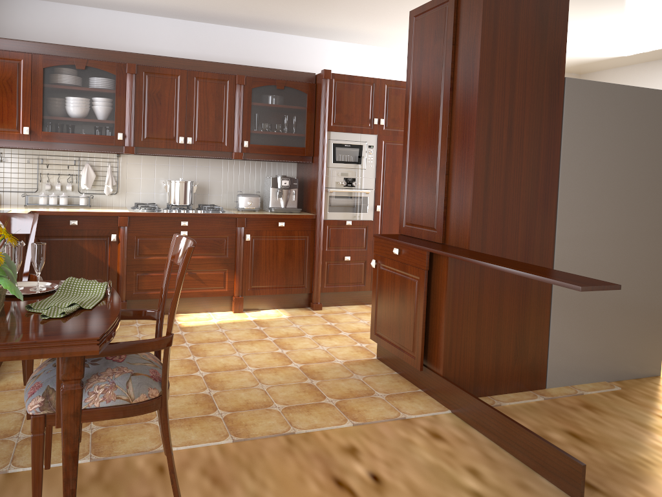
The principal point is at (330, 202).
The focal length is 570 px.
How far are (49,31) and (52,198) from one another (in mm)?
1339

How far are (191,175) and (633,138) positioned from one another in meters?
3.47

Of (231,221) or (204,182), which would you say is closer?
(231,221)

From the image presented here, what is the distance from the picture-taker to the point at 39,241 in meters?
4.13

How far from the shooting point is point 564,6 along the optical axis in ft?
10.2

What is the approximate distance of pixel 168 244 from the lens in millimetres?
4460

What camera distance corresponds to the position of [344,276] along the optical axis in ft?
16.5

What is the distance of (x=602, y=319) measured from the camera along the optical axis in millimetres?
3363

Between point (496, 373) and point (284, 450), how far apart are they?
1296 millimetres

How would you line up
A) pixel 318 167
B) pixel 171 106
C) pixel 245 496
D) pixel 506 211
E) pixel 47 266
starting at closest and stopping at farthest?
1. pixel 245 496
2. pixel 506 211
3. pixel 47 266
4. pixel 171 106
5. pixel 318 167

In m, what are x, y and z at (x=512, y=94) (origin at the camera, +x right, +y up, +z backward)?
(0.96, 0.57, -3.02)

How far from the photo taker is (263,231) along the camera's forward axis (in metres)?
4.74

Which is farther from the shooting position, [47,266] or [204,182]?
[204,182]

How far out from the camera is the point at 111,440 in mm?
2412

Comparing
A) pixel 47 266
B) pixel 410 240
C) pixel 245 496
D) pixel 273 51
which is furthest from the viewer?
pixel 273 51

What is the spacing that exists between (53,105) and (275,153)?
5.64 ft

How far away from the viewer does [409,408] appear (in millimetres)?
2884

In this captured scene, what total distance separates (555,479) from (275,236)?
3.00 metres

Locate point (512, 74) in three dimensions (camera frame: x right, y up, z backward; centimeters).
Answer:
(96, 68, -302)

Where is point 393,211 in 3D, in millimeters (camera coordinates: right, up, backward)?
(565, -77, -5180)

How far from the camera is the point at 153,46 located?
4.88 metres

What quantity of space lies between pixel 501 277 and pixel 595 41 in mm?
3095

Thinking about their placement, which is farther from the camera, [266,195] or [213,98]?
[266,195]
